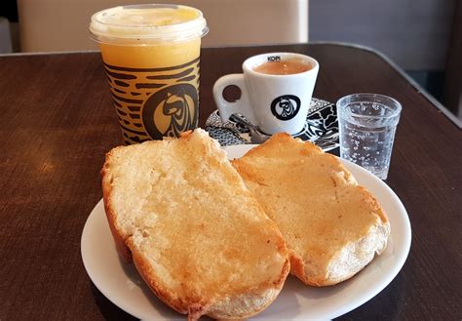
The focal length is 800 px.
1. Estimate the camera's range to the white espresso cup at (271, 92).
About 64.6 cm.
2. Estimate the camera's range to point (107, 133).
About 67.6 cm.
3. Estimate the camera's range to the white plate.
About 47.5 cm.
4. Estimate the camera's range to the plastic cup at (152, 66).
About 60.4 cm.
